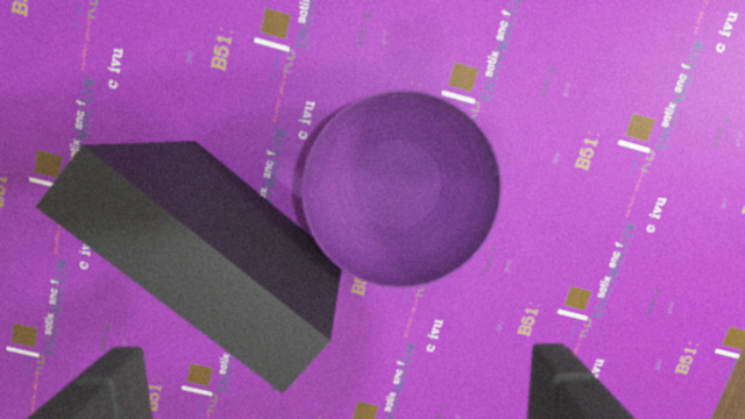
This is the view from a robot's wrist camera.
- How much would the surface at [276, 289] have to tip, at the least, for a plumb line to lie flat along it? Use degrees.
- about 1 degree
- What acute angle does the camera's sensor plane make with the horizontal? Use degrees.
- about 10 degrees
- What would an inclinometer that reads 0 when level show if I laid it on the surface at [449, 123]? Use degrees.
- about 56 degrees
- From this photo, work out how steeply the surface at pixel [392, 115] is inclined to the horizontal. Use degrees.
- about 44 degrees
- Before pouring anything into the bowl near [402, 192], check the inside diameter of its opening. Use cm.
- about 16.6 cm
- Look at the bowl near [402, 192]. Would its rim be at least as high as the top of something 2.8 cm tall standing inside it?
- yes
